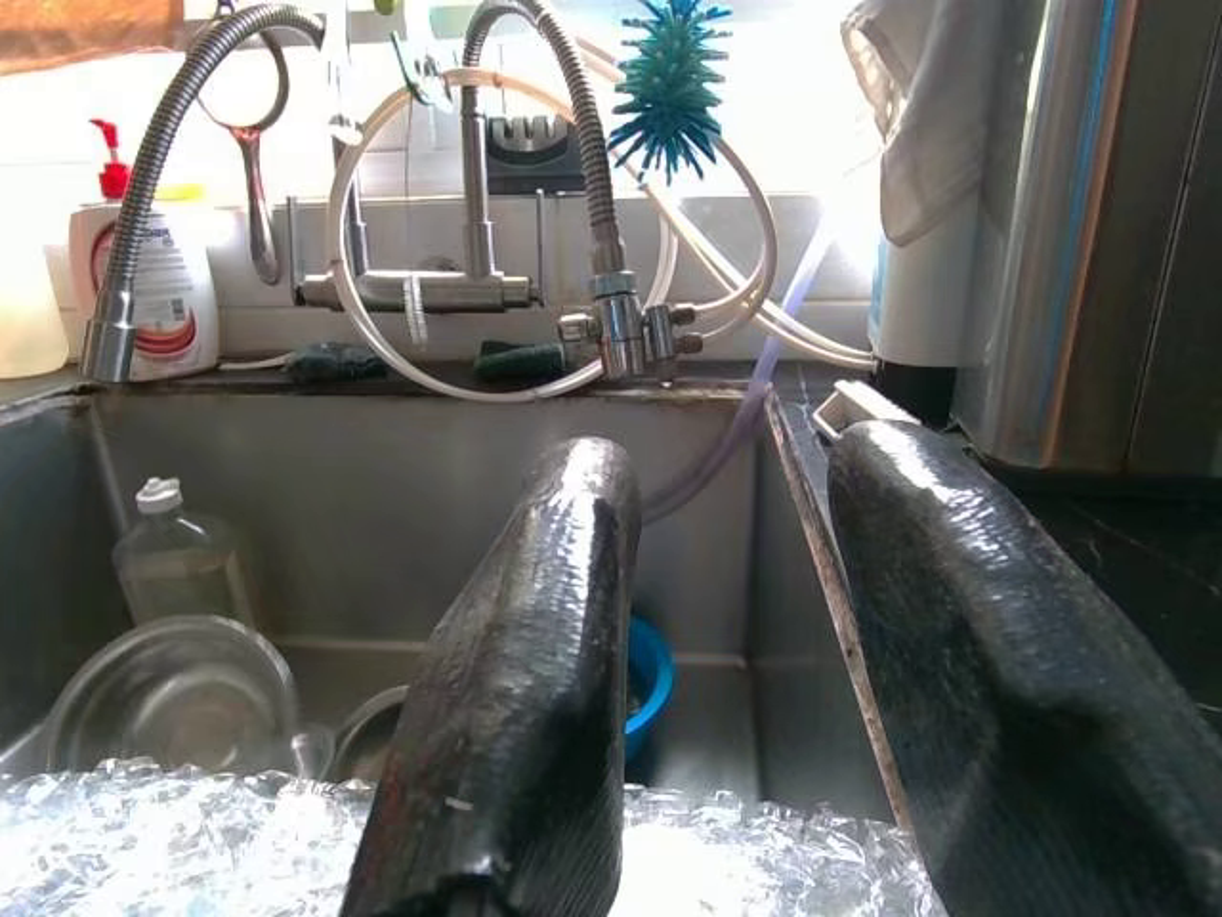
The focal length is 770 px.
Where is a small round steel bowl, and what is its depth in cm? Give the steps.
Location: (193, 688)
Endpoints: (64, 691), (295, 695)
Apparent size = sqrt((295 - 64)^2 + (695 - 691)^2) = 231 px
Real size ≈ 13.0 cm
Depth = focal length * real size / apparent size = 770 * 13.0 / 231 = 43.3 cm
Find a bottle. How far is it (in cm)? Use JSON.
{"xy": [176, 562], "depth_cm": 54.4}
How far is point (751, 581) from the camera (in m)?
0.535
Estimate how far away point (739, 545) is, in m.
0.542
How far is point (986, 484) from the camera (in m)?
0.074
